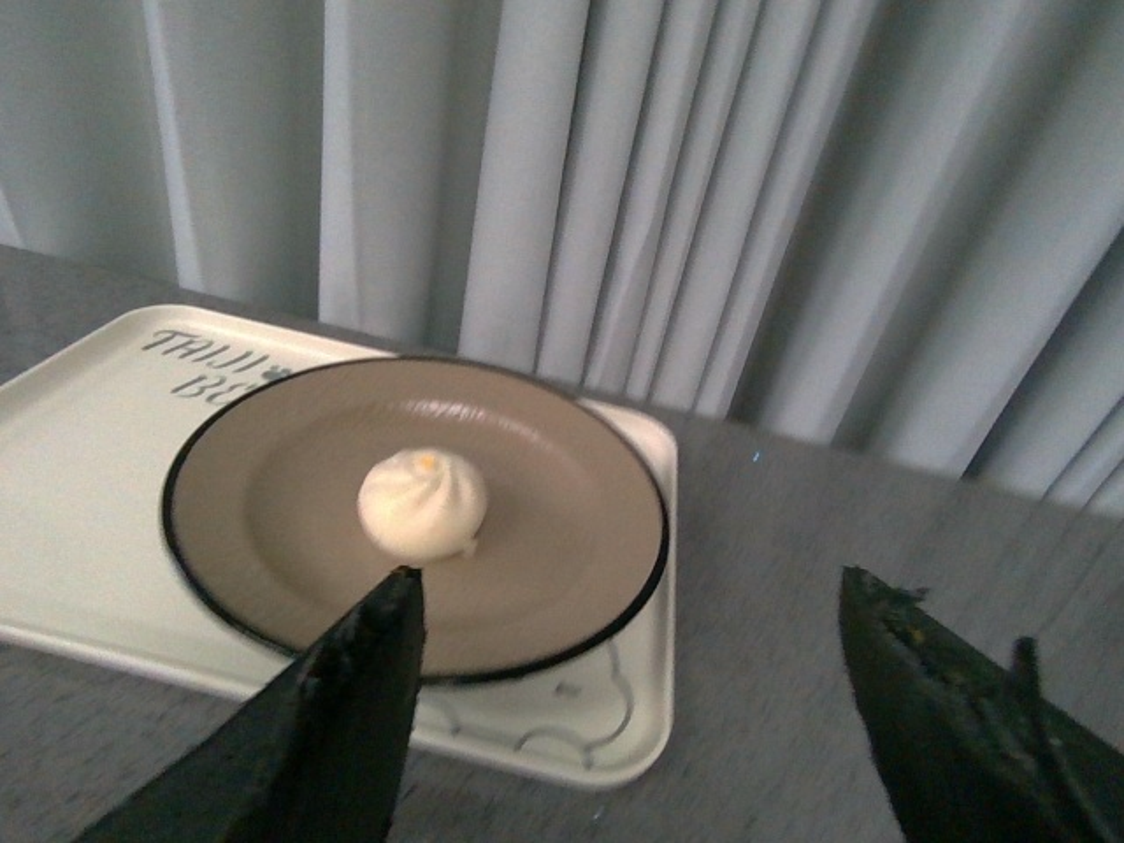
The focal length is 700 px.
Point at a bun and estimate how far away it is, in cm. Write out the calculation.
Location: (424, 501)
Edges: (361, 488), (482, 524)
Span in the image = √((482 − 361)² + (524 − 488)²) = 126 px
Actual span ≈ 5.7 cm
Distance = focal length × actual span / span in the image = 700 × 5.7 / 126 = 31.7 cm
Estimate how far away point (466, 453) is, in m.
0.398
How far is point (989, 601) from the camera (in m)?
0.414
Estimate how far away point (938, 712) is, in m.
0.076
